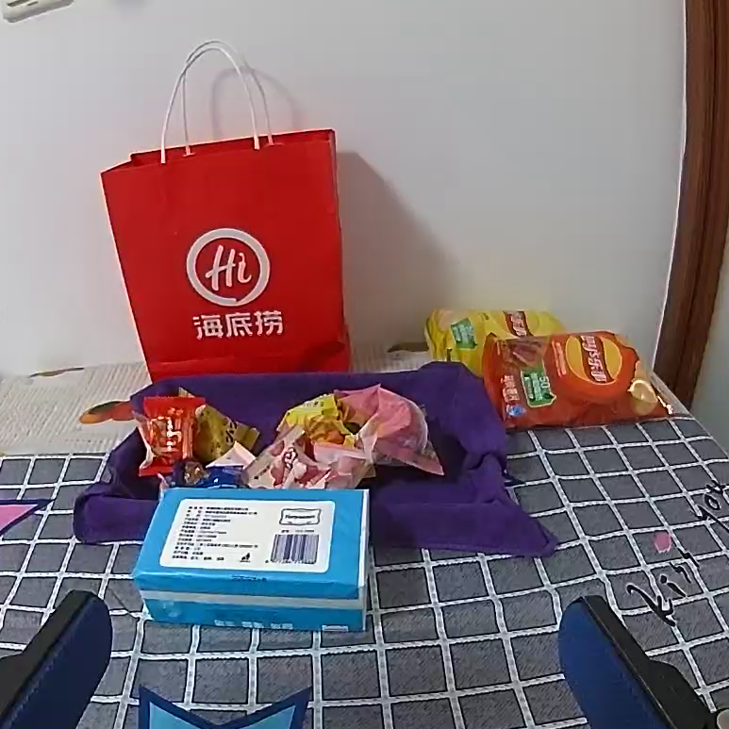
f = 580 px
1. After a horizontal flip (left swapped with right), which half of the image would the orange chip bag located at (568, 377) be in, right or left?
left
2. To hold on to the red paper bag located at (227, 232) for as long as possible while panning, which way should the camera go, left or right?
left
